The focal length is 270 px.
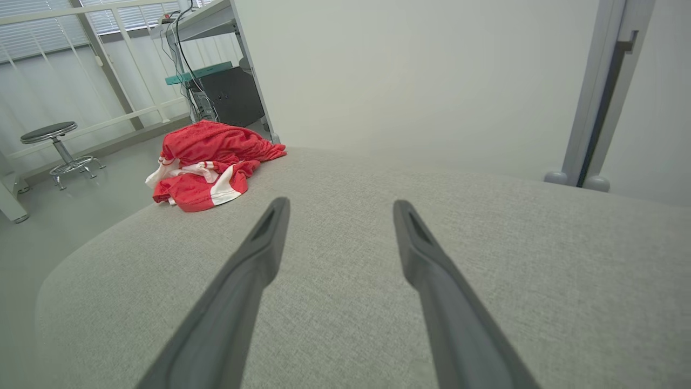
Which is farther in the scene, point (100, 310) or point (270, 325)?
point (100, 310)

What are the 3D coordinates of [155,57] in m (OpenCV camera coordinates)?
(-1.738, -1.238, 2.358)

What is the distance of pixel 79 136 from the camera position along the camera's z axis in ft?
6.56

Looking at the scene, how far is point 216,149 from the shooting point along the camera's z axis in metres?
0.44

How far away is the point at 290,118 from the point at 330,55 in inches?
12.65

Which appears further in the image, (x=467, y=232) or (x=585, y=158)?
(x=585, y=158)

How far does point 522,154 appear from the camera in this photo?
1.864ft

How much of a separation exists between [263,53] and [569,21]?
853 mm

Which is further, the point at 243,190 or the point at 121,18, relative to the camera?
the point at 121,18

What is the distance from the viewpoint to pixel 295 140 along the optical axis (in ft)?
3.46

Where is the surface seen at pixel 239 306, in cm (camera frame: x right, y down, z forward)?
(-2.6, 2.8, 6.4)

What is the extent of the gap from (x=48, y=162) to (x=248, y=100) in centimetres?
166.2

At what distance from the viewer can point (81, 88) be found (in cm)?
190.4

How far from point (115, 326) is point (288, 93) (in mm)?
848

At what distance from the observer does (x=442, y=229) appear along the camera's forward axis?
0.27 meters

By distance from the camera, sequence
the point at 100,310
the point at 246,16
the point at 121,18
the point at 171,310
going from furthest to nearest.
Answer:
1. the point at 121,18
2. the point at 246,16
3. the point at 100,310
4. the point at 171,310

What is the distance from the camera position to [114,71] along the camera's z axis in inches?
81.75

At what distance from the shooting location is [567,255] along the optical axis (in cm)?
21.4

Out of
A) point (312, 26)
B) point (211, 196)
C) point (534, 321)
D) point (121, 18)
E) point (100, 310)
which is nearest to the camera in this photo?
point (534, 321)

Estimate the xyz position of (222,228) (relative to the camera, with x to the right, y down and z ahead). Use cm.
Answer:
(-15.9, 4.8, 34.1)

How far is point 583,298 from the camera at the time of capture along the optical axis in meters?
0.18

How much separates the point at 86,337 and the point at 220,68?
1.96 metres

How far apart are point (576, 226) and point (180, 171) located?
546mm
